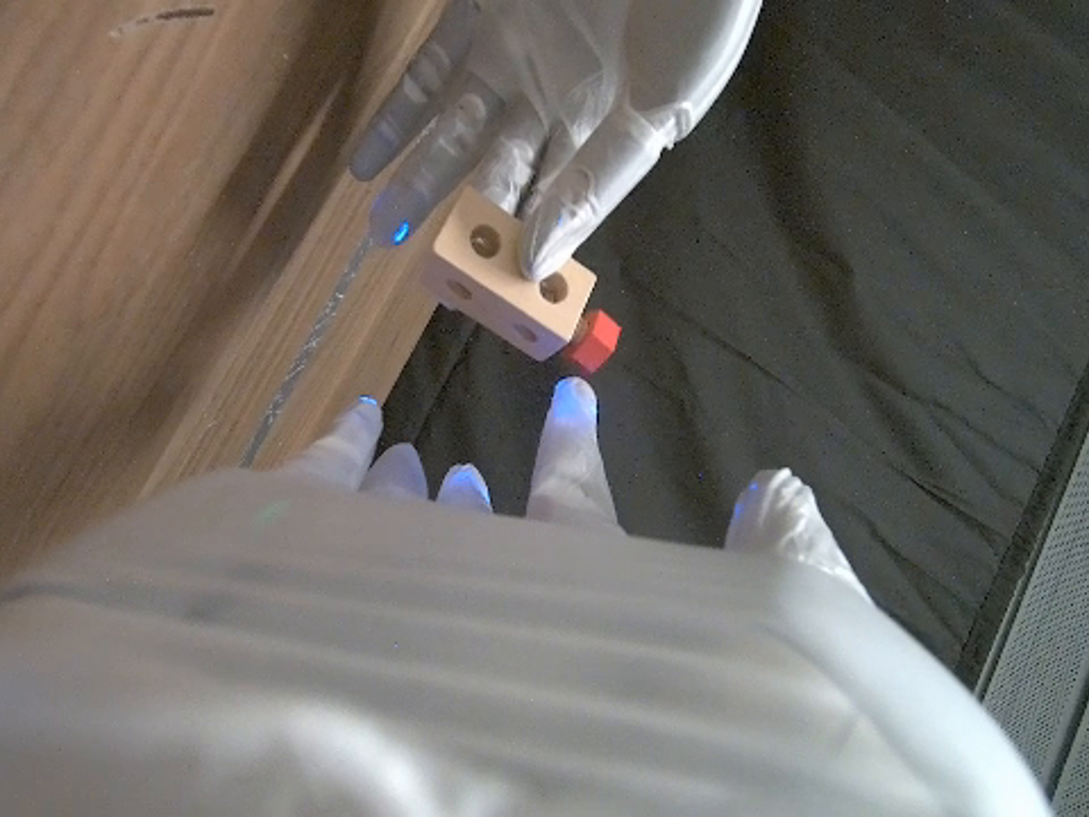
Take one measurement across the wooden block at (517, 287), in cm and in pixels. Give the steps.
Real span ~ 5.9 cm
Opposite edges: (436, 231), (578, 329)
Span in the image = sqrt((578 - 436)**2 + (329 - 231)**2) = 173 px
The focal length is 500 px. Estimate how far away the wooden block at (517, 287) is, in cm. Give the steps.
Distance from the camera = focal length * real span / span in the image = 500 * 5.9 / 173 = 17.1 cm
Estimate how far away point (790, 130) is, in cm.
67.6
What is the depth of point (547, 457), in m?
0.138
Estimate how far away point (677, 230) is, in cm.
65.5
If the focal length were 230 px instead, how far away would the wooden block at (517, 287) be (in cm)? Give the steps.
Distance from the camera = focal length * real span / span in the image = 230 * 5.9 / 173 = 7.8 cm
